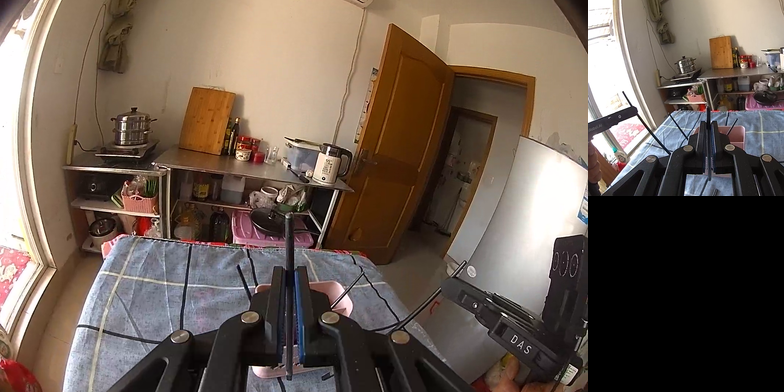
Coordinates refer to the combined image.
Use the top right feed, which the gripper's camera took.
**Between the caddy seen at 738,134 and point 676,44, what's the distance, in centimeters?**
I'd say 178 cm.

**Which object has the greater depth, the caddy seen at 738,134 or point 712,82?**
Point 712,82 is further.

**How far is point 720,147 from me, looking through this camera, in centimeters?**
Its depth is about 8 cm.

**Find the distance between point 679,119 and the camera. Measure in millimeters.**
Maybe 695 mm.

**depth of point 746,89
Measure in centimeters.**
Roughly 142 cm from the viewpoint.

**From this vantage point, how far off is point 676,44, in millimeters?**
Point 676,44 sits about 1781 mm away.

